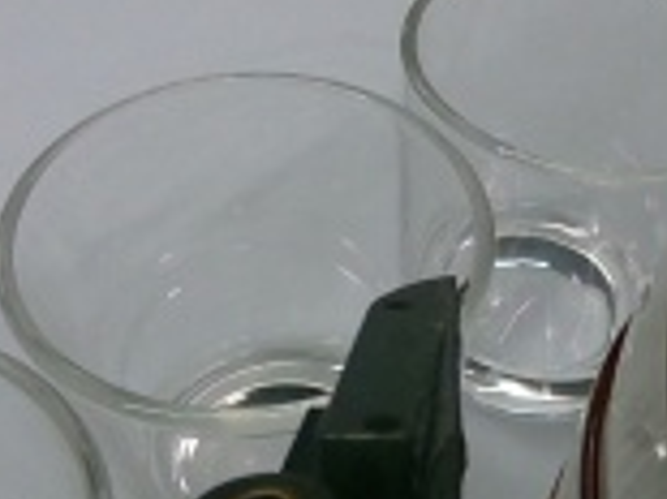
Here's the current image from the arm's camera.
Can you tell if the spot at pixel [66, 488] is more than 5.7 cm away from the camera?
Yep

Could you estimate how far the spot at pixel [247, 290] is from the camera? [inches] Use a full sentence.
The z-distance from the camera to the spot at pixel [247, 290] is 8 in.

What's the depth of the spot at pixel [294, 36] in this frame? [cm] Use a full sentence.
Along the camera's viewing axis, the spot at pixel [294, 36] is 33 cm out.

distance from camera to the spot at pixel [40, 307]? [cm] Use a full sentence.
The camera is separated from the spot at pixel [40, 307] by 15 cm.

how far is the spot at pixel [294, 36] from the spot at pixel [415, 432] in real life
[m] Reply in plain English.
Straight-line distance, the spot at pixel [415, 432] to the spot at pixel [294, 36]: 0.27 m.

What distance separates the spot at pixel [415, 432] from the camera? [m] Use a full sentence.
The depth of the spot at pixel [415, 432] is 0.07 m.

